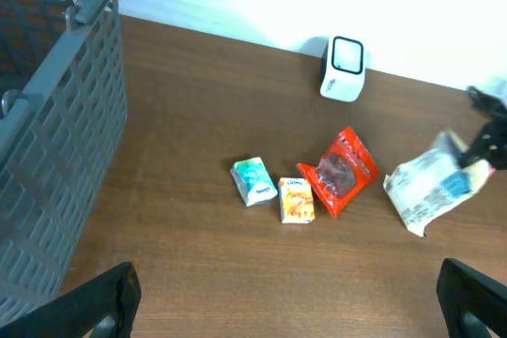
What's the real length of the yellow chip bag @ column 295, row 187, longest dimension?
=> 7.4 cm.
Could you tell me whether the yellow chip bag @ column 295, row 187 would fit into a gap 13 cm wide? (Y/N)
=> Y.
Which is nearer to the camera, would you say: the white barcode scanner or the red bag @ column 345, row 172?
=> The red bag.
